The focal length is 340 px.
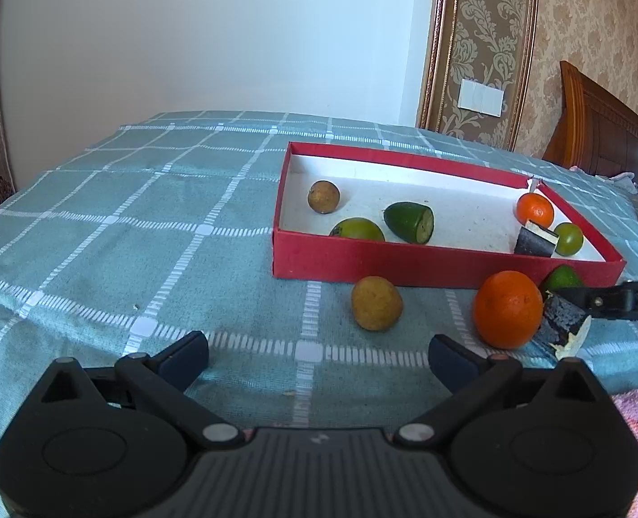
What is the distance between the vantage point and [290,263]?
0.19 m

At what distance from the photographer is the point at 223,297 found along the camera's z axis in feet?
0.60

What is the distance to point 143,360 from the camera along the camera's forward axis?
0.09m

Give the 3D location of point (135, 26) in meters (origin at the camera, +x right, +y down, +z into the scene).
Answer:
(-0.461, -0.582, 0.592)

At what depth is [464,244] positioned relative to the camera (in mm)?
259

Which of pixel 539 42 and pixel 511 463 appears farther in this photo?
pixel 539 42

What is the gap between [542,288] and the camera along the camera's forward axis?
0.652ft

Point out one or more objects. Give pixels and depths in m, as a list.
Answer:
- brown fruit [378,302]: 0.162 m

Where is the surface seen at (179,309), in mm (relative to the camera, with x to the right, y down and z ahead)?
(-76, 28, 171)

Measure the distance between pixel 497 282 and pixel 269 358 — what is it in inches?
4.91

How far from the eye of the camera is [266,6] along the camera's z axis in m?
0.65

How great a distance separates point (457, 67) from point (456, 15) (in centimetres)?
15.4

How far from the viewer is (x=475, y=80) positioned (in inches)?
30.96

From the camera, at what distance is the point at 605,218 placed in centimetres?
39.9

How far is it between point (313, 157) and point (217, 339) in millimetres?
234

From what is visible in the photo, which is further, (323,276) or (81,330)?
(323,276)

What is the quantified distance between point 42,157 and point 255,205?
2.907ft

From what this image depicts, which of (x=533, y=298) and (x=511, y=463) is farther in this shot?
(x=533, y=298)
